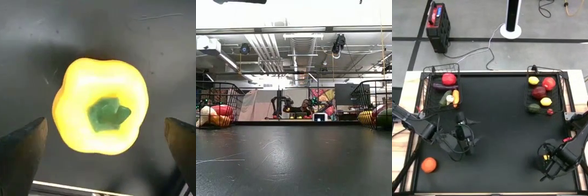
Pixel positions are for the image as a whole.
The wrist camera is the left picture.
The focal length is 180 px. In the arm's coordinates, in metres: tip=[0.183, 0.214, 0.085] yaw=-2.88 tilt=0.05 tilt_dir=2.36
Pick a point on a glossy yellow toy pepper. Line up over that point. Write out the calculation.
Glossy yellow toy pepper: at (100, 106)
Spot straight below the gripper: (108, 113)
Error right in the image ≈ -0.005 m
Error up in the image ≈ 0.003 m
Image right, in the arm's axes = (cos(yaw), sin(yaw)) = (cos(-2.88), sin(-2.88)) = (-0.966, -0.259)
Image up, in the arm's axes = (-sin(yaw), cos(yaw)) = (0.259, -0.966)
Move = error right · image right + error up · image up = -0.005 · (-0.966, -0.259) + 0.003 · (0.259, -0.966) = (0.006, -0.002) m
Target = tip + move = (0.183, 0.214) + (0.006, -0.002) = (0.189, 0.212) m
Length of the move = √(0.006² + (-0.002)²) = 0.006 m
Lined up to begin with (within 0.02 m)? 0.006 < 0.02, so yes
